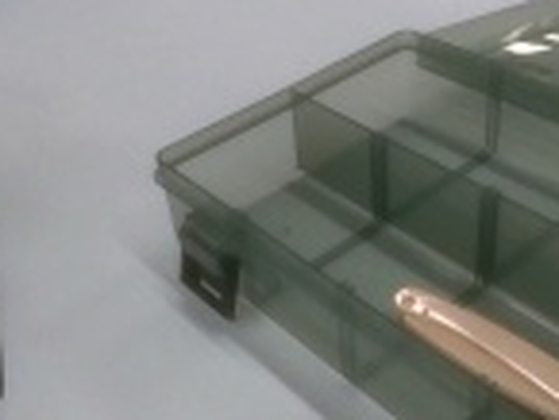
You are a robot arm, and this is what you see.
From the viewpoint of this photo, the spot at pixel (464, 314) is 26.2 centimetres away.
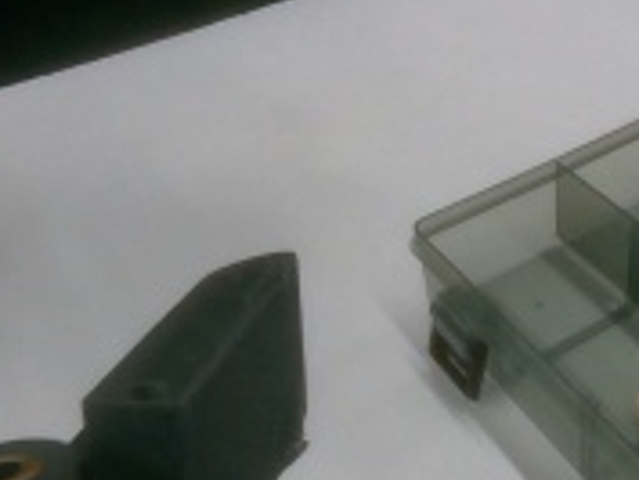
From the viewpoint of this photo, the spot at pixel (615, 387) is 25.1 centimetres away.
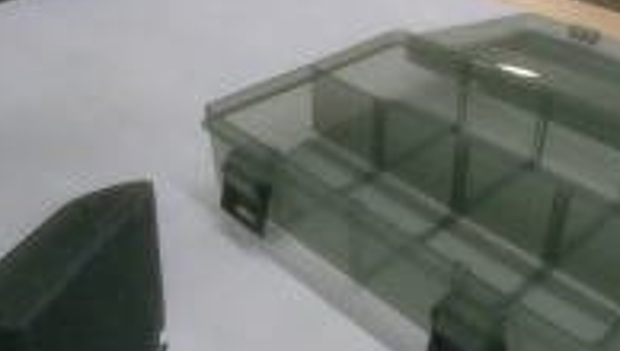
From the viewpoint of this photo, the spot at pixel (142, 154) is 36.2 centimetres away.
